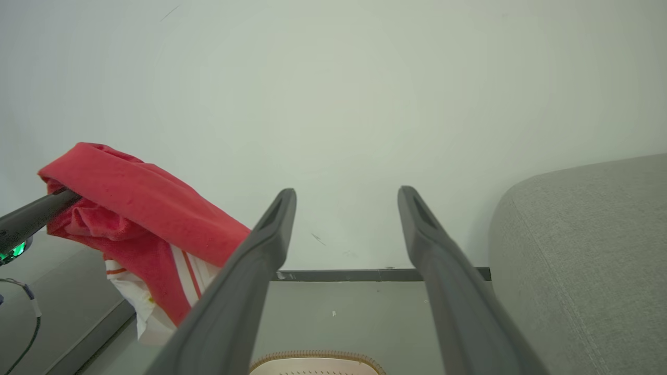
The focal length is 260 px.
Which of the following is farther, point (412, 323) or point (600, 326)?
point (412, 323)

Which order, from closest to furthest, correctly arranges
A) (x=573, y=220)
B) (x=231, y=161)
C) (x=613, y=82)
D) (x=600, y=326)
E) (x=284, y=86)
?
(x=600, y=326), (x=573, y=220), (x=613, y=82), (x=284, y=86), (x=231, y=161)

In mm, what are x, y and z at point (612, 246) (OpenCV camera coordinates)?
(286, 63, 255)

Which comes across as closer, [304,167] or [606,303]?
[606,303]

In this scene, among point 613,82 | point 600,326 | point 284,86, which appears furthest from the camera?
point 284,86

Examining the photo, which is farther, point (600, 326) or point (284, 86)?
point (284, 86)

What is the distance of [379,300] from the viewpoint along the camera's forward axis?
71.0 centimetres

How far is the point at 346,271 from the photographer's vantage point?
2.588 feet

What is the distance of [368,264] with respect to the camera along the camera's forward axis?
2.462 feet

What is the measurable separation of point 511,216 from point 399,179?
0.751 feet

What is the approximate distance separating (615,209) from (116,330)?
130.6 centimetres

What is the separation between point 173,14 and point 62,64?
465 millimetres

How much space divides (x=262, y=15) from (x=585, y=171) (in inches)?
23.97

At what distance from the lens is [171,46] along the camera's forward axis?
0.58 meters

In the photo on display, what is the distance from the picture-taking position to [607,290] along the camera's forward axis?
228 mm

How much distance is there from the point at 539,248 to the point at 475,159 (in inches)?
9.19

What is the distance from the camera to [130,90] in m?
0.68

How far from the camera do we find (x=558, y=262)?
0.28 m

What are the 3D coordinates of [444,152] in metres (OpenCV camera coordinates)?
(0.221, -0.066, 0.520)

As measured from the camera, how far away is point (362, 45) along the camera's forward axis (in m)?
0.47

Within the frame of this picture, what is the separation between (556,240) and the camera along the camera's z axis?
0.30 meters

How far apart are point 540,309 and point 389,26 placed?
0.46 m

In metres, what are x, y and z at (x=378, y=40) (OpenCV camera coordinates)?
(0.076, -0.256, 0.455)
